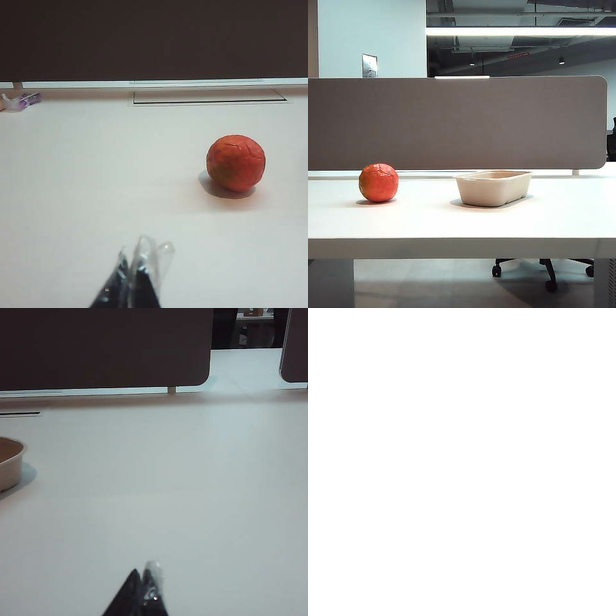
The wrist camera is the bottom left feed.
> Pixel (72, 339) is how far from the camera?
Pixel (72, 339) sits about 719mm away.
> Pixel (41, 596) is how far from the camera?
Pixel (41, 596) sits about 268mm away.
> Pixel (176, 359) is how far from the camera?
Pixel (176, 359) sits about 754mm away.
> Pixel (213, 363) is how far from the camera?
Pixel (213, 363) sits about 1159mm away.
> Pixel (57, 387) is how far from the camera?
Pixel (57, 387) sits about 785mm away.
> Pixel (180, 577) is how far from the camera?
Pixel (180, 577) sits about 279mm away.
